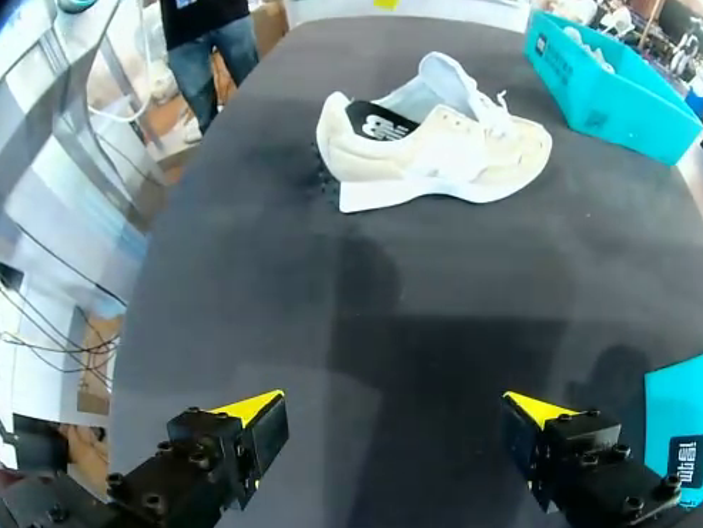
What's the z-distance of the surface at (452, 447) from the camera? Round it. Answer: 21 cm
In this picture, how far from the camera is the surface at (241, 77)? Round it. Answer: 107 cm
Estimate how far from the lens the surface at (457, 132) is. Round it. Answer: 25 cm
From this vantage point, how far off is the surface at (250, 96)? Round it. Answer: 50 cm
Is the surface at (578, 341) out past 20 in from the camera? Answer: no
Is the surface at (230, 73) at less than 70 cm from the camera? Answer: no
